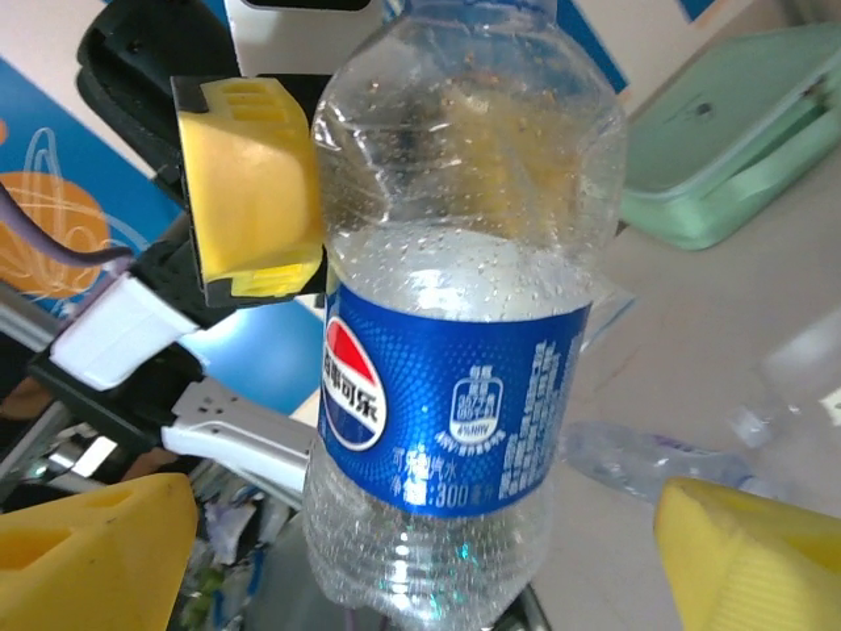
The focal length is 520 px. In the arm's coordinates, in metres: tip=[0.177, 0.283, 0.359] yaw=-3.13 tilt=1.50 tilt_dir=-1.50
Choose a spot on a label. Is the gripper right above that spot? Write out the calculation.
Label: at (442, 410)
Where the gripper would land: (440, 511)
Error right in the image ≈ 0.013 m
Error up in the image ≈ 0.006 m
Image right, in the arm's axes = (cos(yaw), sin(yaw)) = (cos(-3.13), sin(-3.13)) = (-1.000, -0.012)
Image up, in the arm's axes = (-sin(yaw), cos(yaw)) = (0.012, -1.000)
Move = error right × image right + error up × image up = 0.013 × (-1.000, -0.012) + 0.006 × (0.012, -1.000) = (-0.013, -0.006) m
Goal = tip + move = (0.177, 0.283) + (-0.013, -0.006) = (0.164, 0.277) m
Length of the move = √((-0.013)² + (-0.006)²) = 0.014 m
Lined up (within 0.02 m)? 0.014 < 0.02, so yes
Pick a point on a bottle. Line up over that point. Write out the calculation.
Bottle: at (468, 130)
Where the gripper would land: (440, 511)
Error right in the image ≈ 0.045 m
Error up in the image ≈ 0.019 m
Image right, in the arm's axes = (cos(yaw), sin(yaw)) = (cos(-3.13), sin(-3.13)) = (-1.000, -0.012)
Image up, in the arm's axes = (-sin(yaw), cos(yaw)) = (0.012, -1.000)
Move = error right × image right + error up × image up = 0.045 × (-1.000, -0.012) + 0.019 × (0.012, -1.000) = (-0.045, -0.020) m
Goal = tip + move = (0.177, 0.283) + (-0.045, -0.020) = (0.132, 0.263) m
Length of the move = √((-0.045)² + (-0.020)²) = 0.049 m
Lined up already (within 0.02 m)? 0.049 ≥ 0.02, so no
